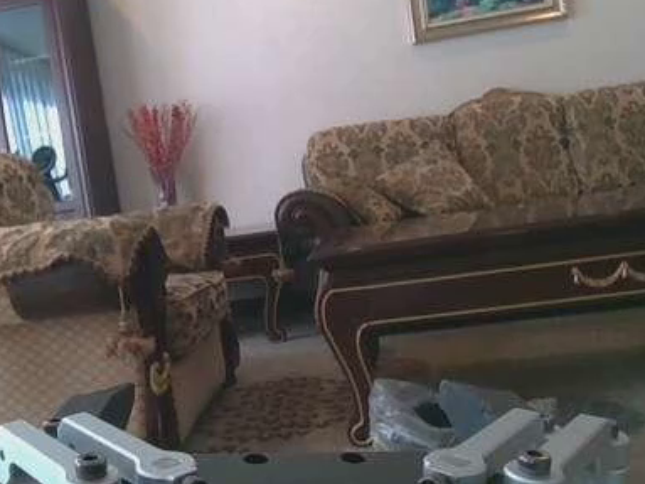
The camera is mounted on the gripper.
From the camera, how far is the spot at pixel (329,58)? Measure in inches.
~145 inches
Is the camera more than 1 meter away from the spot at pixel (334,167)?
Yes
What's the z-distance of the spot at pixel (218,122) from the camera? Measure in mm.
~3741 millimeters
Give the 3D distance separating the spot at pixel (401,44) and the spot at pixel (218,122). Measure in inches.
~43 inches
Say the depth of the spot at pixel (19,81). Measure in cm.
~342 centimeters
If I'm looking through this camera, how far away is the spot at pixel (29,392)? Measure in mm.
~1536 millimeters
